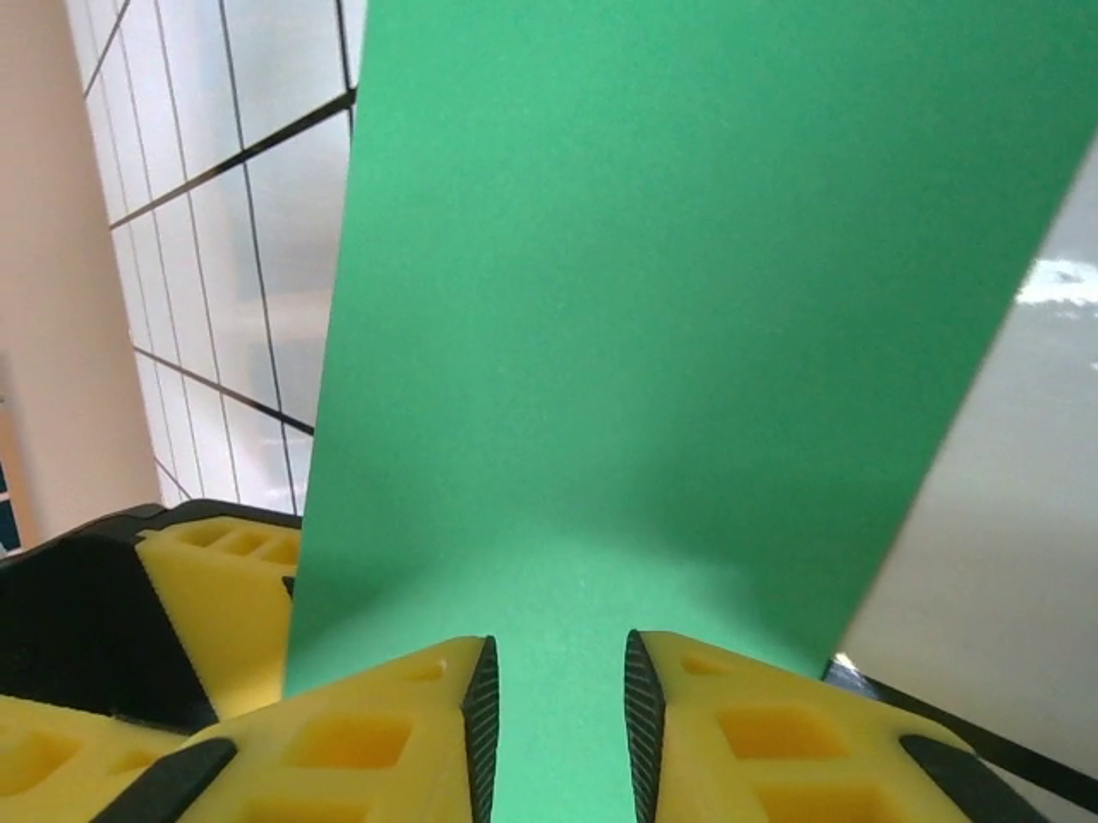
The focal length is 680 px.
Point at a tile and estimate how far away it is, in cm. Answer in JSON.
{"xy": [223, 222], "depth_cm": 28.6}
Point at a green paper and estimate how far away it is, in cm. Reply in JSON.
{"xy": [683, 261], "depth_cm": 9.8}
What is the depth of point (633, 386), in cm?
10.7
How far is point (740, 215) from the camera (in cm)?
9.0
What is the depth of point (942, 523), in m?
0.08
